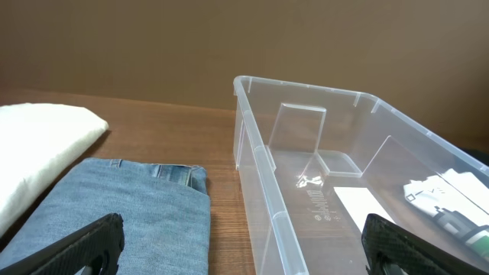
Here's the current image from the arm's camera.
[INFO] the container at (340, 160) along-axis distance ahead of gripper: 0.353 metres
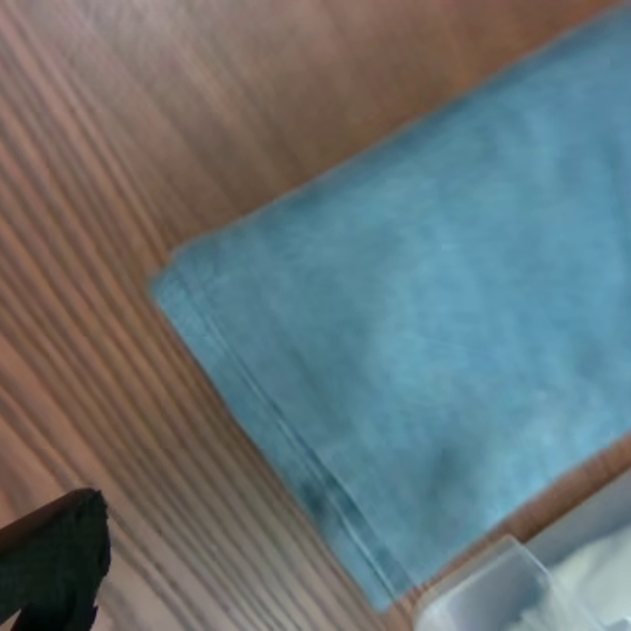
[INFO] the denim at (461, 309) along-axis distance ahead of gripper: 0.121 metres
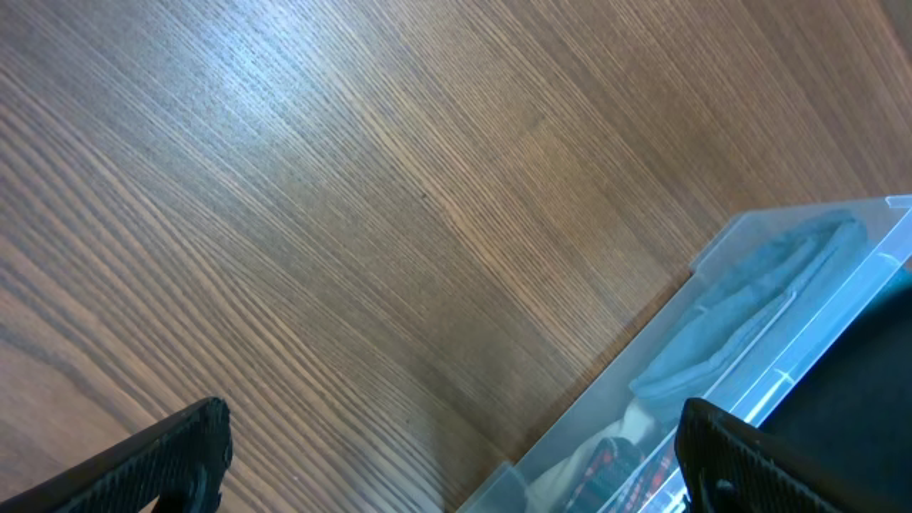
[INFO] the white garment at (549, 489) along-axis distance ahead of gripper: 0.140 metres
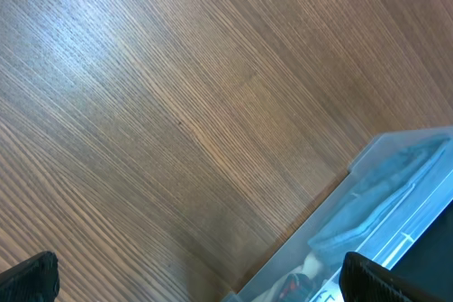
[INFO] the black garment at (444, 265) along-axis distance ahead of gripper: 0.123 metres
